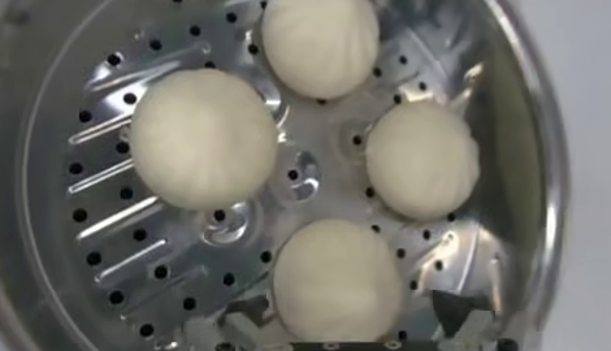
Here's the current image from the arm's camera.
### Judge whether the tray @ (108,230) lies more than 10 cm away from the camera.
Yes.

### Depth reading at the spot at (112,317)? Report lengths in centimeters. Digits only.
22

### Who is nearer to the camera, the spot at (342,8) or the spot at (488,137)?
spot at (342,8)

### From the camera, how far is the spot at (512,191)? Report lengths in centimeters. Digits only.
27

### Camera distance of the spot at (250,291)? Report lengths in centimeters. Digits only.
25

### Distance from the spot at (512,191) to the tray @ (108,230)? Report lengths in centimeters. Digits only.
24

### what's the real distance the spot at (250,291) to the spot at (342,8)
Report lengths in centimeters. Digits only.
17

